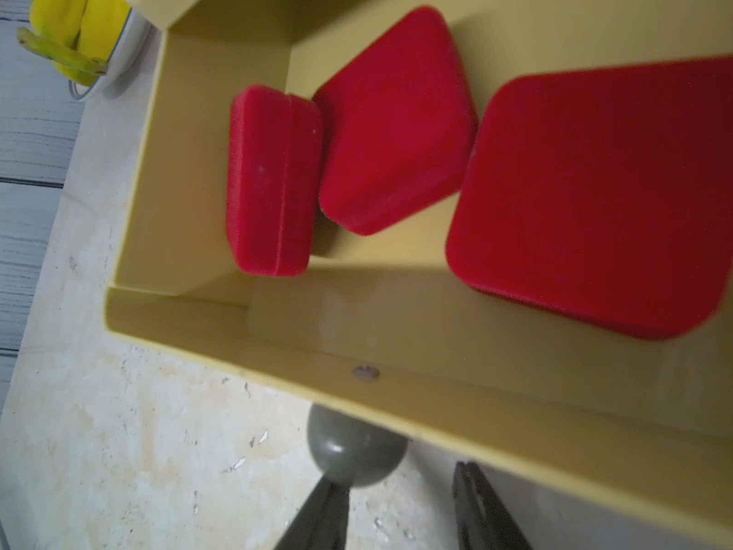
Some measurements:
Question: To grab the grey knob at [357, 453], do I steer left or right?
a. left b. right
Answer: a

